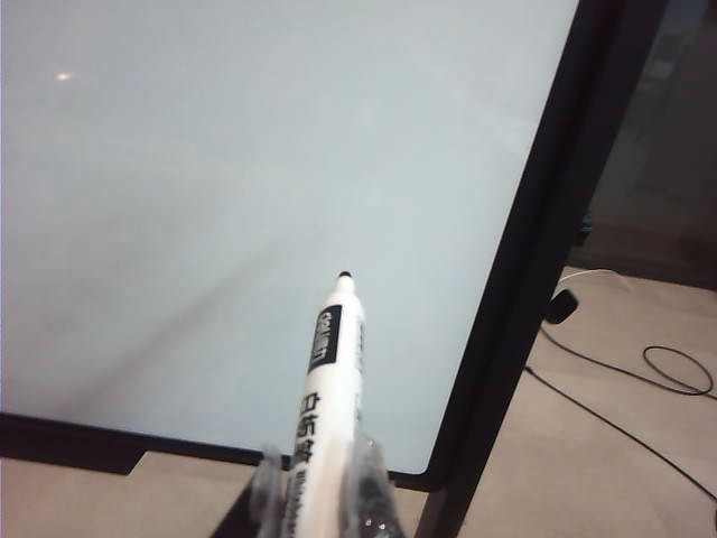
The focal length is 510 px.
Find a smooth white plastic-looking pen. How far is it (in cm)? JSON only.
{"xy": [329, 414], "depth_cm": 11.2}
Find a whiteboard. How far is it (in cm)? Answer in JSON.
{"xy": [213, 156], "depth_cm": 28.1}
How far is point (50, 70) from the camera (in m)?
0.263
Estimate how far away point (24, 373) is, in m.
0.350
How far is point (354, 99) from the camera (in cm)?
26.7
